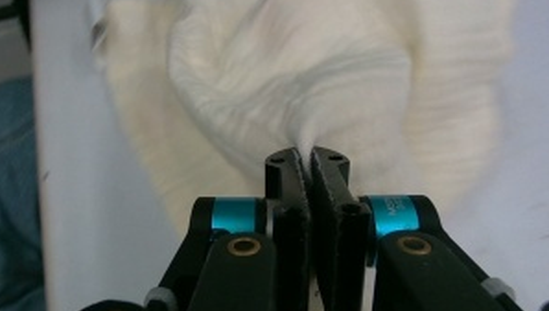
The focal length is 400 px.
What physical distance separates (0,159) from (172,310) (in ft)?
1.14

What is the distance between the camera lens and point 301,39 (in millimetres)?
206

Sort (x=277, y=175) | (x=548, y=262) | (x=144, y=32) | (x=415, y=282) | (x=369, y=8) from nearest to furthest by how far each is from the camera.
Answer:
(x=415, y=282) < (x=277, y=175) < (x=548, y=262) < (x=369, y=8) < (x=144, y=32)

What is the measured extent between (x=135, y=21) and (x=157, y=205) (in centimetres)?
13.4

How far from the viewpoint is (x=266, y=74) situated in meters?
0.20

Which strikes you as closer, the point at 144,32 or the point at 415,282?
the point at 415,282

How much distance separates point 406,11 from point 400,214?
160 mm

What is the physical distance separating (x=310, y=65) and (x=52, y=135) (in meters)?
0.16

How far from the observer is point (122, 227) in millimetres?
201

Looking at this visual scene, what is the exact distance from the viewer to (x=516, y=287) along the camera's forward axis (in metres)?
0.17

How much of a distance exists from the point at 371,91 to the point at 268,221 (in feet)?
0.38

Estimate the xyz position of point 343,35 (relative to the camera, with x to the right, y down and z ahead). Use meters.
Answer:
(0.035, -0.060, 0.205)

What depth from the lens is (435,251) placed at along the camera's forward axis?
0.227 ft

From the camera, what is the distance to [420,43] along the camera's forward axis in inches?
8.23

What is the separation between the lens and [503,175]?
203mm

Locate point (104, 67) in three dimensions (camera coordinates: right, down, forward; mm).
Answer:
(-113, -59, 264)

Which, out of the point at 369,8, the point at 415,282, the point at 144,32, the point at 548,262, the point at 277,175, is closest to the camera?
the point at 415,282

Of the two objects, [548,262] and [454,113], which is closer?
[548,262]

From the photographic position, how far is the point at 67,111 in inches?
9.73

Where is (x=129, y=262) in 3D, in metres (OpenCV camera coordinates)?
(-0.070, 0.052, 0.190)

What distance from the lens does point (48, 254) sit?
0.20 metres

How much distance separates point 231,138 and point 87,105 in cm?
11.7
